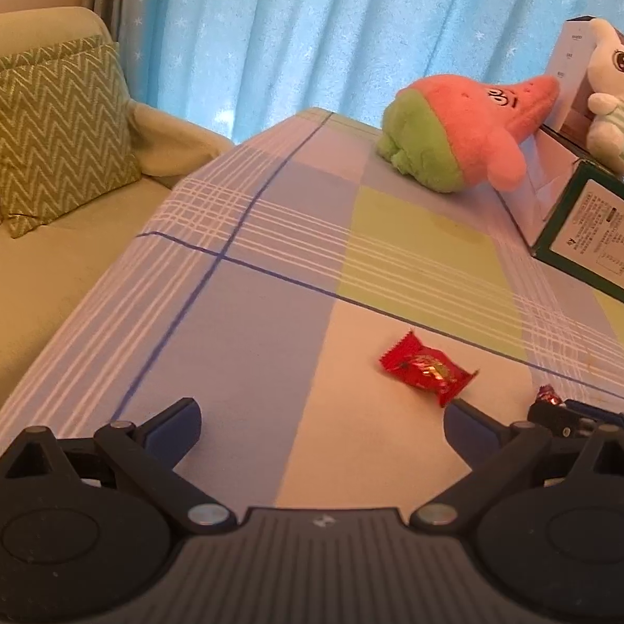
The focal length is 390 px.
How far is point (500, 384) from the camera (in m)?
0.23
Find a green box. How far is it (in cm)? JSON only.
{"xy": [579, 218], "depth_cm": 34.6}
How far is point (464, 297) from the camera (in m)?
0.28
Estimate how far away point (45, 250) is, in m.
0.64
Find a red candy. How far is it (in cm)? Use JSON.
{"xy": [422, 368], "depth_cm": 20.4}
